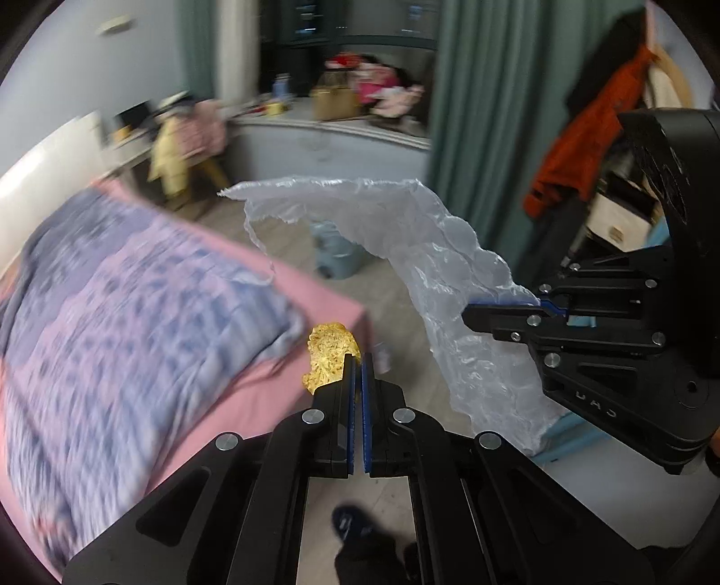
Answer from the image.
In the comparison between the spot at pixel (144, 184) and the spot at pixel (452, 166), the closer to the camera is the spot at pixel (452, 166).
Relative to the camera, the spot at pixel (281, 133) sits at a depth of 149.5 cm.
Of the spot at pixel (420, 369) and the spot at pixel (139, 288), the more distant from the viewpoint is the spot at pixel (420, 369).
The distance between the lens and the spot at pixel (153, 182) is 148.3 cm.
The spot at pixel (428, 399) appears at a camera distance of 95.0 cm.
